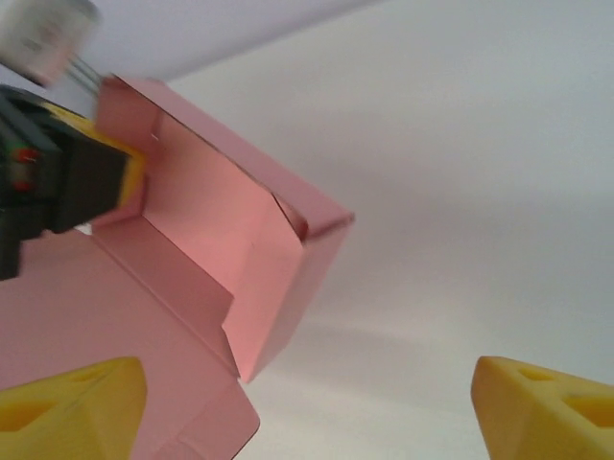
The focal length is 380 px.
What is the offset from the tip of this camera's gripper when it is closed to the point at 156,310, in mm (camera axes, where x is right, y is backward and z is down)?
(-91, -126, 12)

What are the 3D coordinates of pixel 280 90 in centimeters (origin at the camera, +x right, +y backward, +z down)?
(-3.6, -48.0, -17.9)

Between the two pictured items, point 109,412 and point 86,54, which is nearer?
point 109,412

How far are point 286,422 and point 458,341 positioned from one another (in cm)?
13.6

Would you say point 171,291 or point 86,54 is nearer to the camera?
point 171,291

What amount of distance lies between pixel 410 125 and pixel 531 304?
0.618 feet

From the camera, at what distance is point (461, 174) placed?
0.294 m

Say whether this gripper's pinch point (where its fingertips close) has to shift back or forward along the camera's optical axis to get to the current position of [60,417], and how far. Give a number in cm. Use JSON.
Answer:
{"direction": "back", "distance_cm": 3.0}

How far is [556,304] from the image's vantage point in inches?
8.76

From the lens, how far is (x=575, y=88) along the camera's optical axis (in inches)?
10.97

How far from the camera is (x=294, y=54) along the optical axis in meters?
0.505

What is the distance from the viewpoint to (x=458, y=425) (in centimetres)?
22.0

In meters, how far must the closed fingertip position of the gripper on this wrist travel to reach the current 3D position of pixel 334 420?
0.190

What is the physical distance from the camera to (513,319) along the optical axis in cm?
23.0

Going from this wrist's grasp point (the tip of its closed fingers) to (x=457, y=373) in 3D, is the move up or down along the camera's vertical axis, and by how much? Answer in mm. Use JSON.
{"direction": "down", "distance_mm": 54}

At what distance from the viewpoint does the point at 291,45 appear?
519mm

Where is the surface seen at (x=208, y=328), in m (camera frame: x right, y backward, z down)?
(-0.060, -0.223, 0.059)

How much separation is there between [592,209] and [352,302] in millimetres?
171

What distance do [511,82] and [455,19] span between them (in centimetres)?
11.6

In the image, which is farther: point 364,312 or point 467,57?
point 467,57

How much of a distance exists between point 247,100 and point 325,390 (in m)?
0.390

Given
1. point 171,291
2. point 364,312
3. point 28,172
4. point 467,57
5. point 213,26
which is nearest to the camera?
point 28,172

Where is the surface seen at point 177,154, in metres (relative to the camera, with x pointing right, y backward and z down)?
(-0.087, -0.248, -0.050)

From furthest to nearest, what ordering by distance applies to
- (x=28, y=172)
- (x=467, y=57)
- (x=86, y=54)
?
(x=86, y=54)
(x=467, y=57)
(x=28, y=172)

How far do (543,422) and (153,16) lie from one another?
2.360ft

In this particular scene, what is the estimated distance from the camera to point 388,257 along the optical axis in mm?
294

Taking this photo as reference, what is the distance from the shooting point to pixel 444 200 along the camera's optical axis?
0.291 meters
